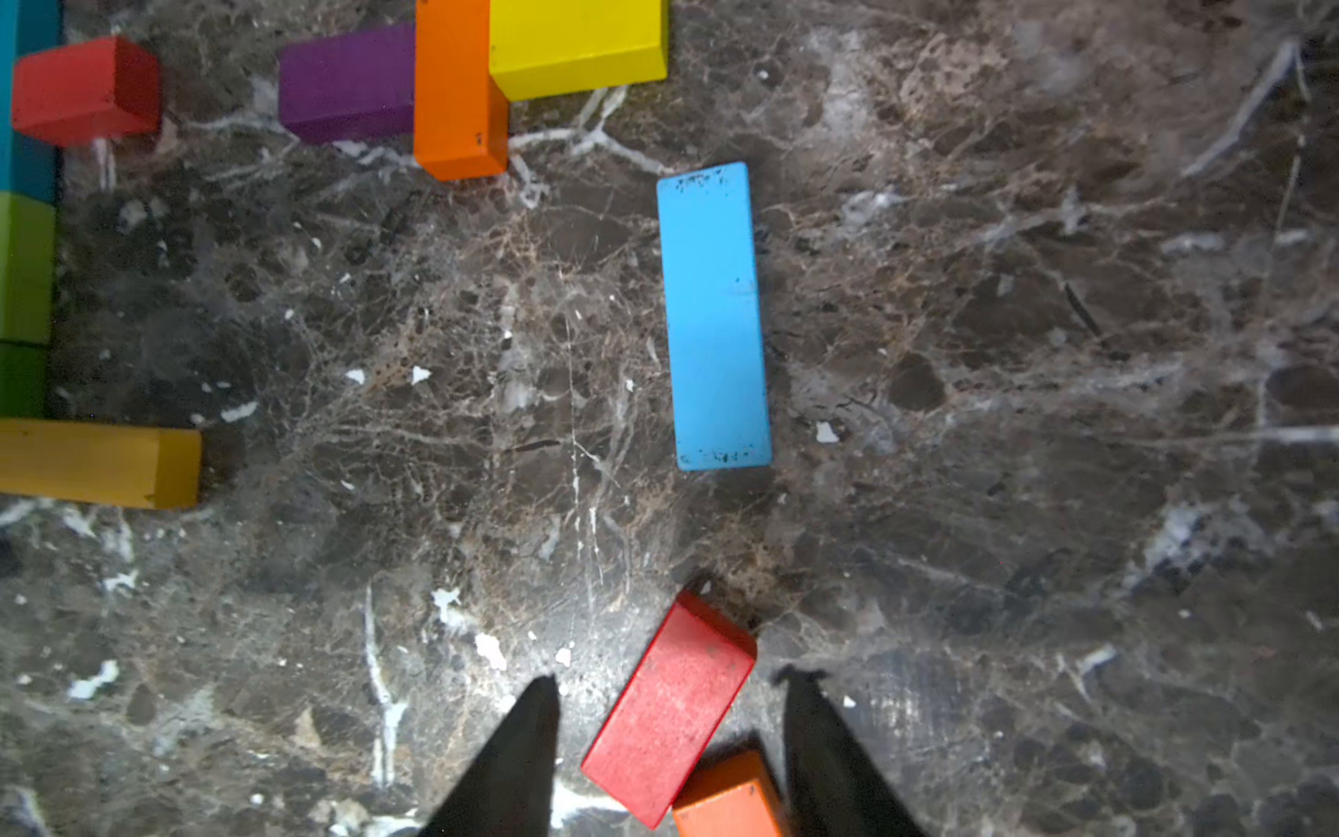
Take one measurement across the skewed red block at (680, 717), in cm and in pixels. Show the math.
True size ≈ 2.9 cm
Edges: (626, 685), (712, 736)
Size in pixels = sqrt((712 - 626)^2 + (736 - 685)^2) = 100 px
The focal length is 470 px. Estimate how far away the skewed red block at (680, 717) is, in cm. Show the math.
Distance = focal length * true size / size in pixels = 470 * 2.9 / 100 = 13.6 cm
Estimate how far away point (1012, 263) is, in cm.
14.2
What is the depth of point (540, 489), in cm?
16.9
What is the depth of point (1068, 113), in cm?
14.0
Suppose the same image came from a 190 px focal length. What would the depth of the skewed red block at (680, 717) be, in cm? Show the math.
Distance = focal length * true size / size in pixels = 190 * 2.9 / 100 = 5.5 cm
